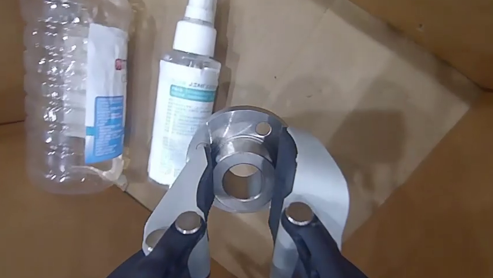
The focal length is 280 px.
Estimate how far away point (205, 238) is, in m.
0.087
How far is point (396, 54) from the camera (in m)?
0.166
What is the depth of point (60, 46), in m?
0.172
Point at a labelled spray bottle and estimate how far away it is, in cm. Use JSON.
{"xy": [189, 71], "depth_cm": 16.7}
